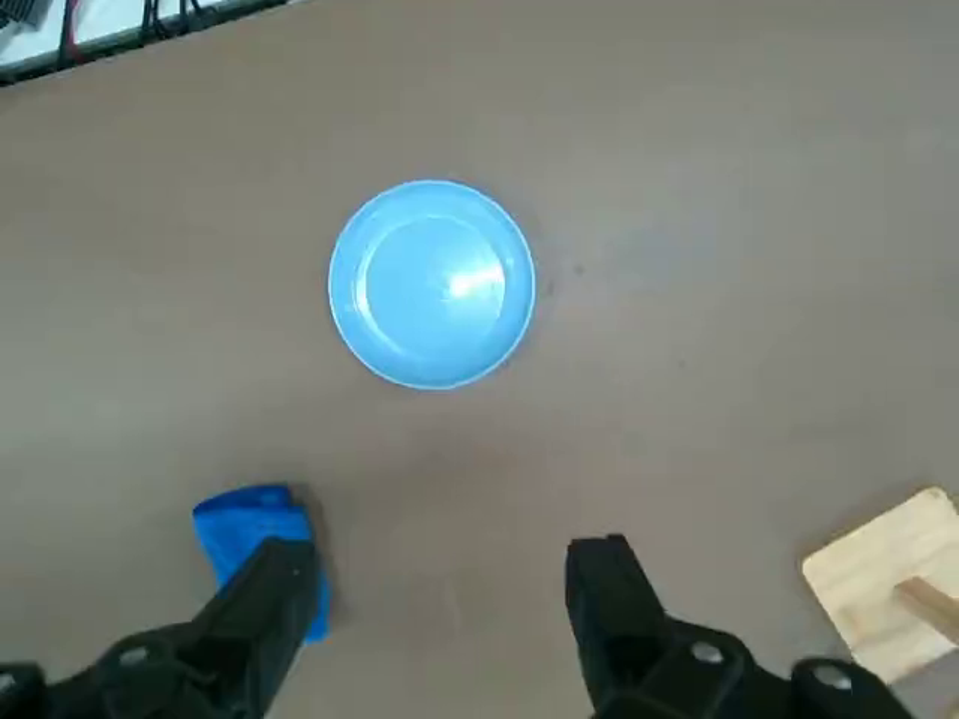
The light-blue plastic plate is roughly 7.7 inches across.
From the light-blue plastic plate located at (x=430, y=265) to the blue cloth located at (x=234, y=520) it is 12.2 inches.
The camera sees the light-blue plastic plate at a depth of 22.3 inches.
